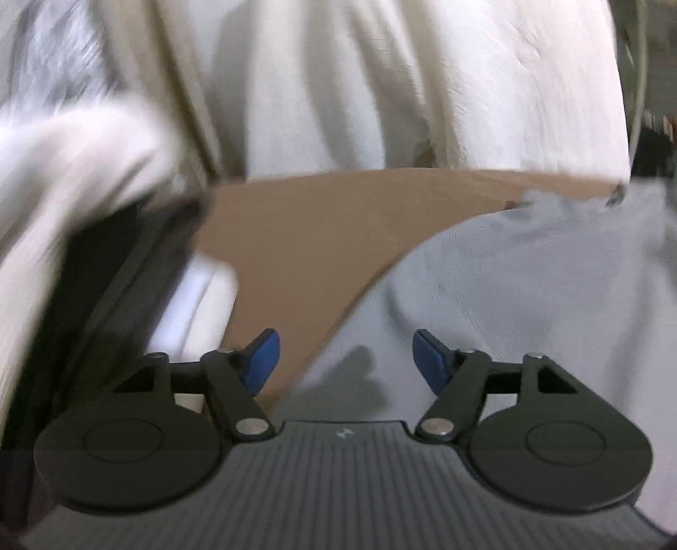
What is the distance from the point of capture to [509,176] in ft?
1.305

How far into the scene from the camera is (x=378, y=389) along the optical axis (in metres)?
0.203

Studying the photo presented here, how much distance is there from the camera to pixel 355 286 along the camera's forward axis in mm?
283

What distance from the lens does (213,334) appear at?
228mm

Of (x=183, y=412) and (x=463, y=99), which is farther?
(x=463, y=99)

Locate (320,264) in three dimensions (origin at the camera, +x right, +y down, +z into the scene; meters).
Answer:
(-0.021, -0.011, 0.308)

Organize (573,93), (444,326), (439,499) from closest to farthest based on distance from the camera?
(439,499) → (444,326) → (573,93)

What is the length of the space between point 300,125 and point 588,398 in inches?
27.07

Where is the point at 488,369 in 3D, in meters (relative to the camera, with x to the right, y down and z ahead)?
(0.047, 0.030, 0.090)

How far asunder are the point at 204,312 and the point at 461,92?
0.521 metres

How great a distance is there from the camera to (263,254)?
1.072ft

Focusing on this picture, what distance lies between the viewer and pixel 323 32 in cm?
48.7

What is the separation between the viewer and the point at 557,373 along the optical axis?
78 mm

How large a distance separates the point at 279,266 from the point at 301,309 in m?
0.063

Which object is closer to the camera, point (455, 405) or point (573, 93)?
point (455, 405)

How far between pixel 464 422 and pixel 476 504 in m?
0.025

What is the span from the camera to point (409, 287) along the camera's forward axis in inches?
10.42

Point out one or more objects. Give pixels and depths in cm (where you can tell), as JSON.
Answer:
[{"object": "white panel", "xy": [210, 310], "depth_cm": 23.3}, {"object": "brown table", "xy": [305, 237]}, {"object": "pale grey garment", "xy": [529, 288]}]
